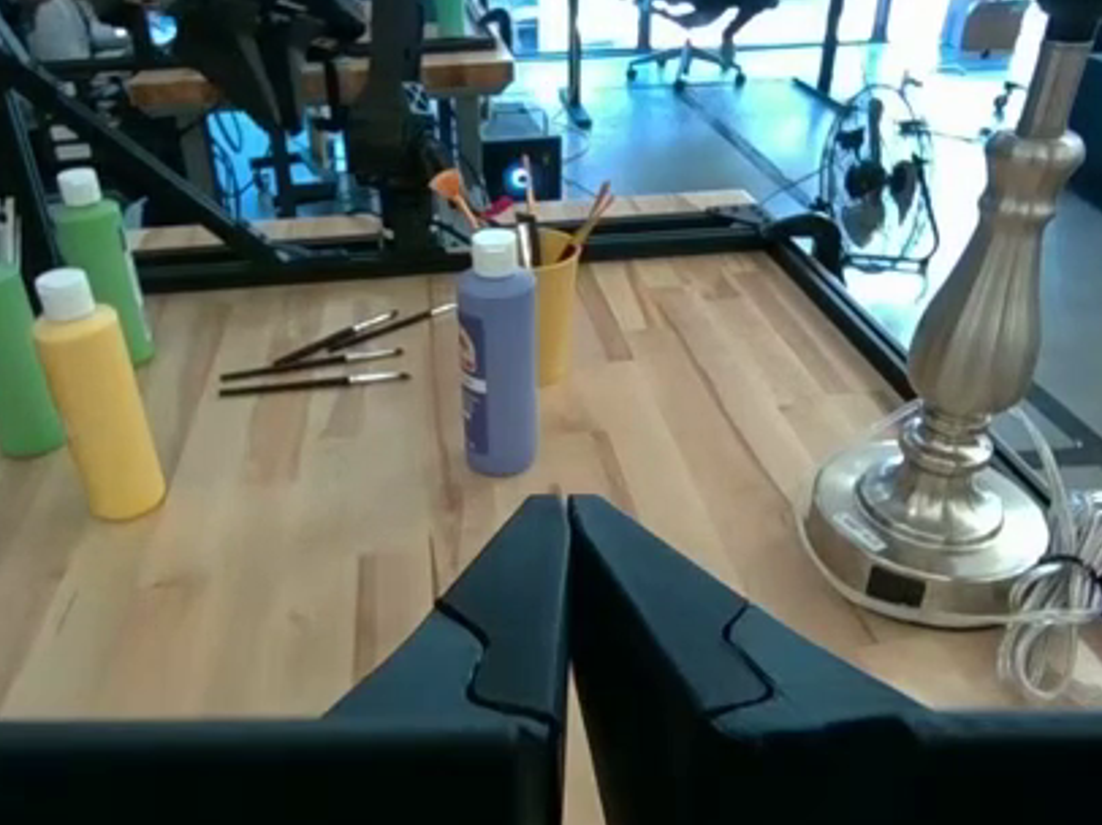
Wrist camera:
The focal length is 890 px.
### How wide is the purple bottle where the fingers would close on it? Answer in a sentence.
It measures about 4.6 cm.

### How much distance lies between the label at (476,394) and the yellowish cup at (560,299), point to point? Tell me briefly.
12.3 cm or so.

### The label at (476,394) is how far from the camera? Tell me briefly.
56.9 cm or so.

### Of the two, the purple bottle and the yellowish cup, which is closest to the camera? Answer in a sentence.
The closer one is the purple bottle.

